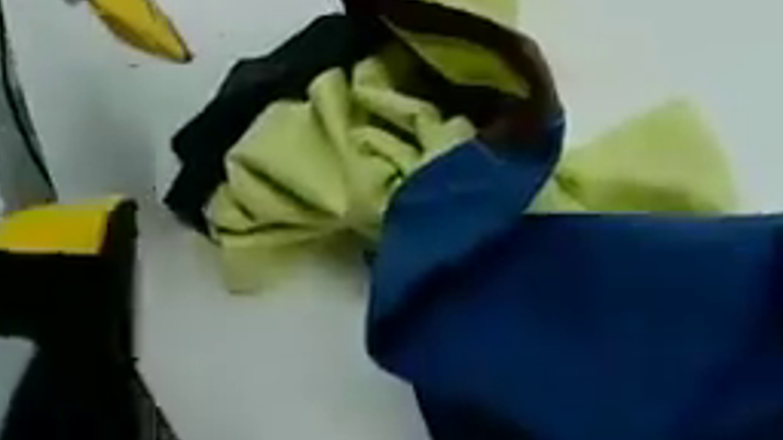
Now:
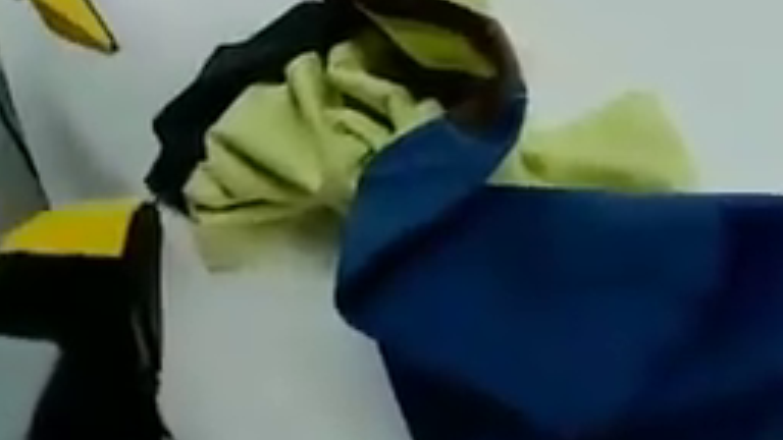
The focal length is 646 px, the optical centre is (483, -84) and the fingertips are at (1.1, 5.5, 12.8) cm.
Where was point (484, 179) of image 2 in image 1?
[522, 208]
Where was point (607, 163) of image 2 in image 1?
[647, 179]
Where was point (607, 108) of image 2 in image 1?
[646, 116]
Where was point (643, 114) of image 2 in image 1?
[685, 123]
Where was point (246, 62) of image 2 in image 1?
[267, 78]
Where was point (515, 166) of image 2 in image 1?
[552, 191]
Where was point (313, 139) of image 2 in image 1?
[338, 159]
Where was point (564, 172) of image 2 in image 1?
[603, 194]
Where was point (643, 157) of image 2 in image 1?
[684, 172]
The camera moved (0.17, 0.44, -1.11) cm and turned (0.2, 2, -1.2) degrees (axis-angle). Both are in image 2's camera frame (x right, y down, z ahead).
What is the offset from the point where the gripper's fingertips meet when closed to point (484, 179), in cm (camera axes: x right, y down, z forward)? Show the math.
In image 1: (522, 208)
Lens distortion: too large to triangulate
Estimated depth ≈ 17.3 cm
Right of the camera ≈ 0.0 cm
Down from the camera ≈ 7.5 cm
From the fingertips = (right, down, depth) − fingertips = (0.0, 7.5, 17.3) − (1.1, 5.5, 12.8) = (-1.1, 2.0, 4.5) cm
Between the fingers? no
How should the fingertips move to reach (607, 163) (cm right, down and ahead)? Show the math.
In image 1: (647, 179)
Lens distortion: too large to triangulate
Estimated depth ≈ 20.8 cm
Right of the camera ≈ 4.2 cm
Down from the camera ≈ 8.5 cm
From the fingertips = (right, down, depth) − fingertips = (4.2, 8.5, 20.8) − (1.1, 5.5, 12.8) = (3.1, 3.0, 8.0) cm
Between the fingers? no
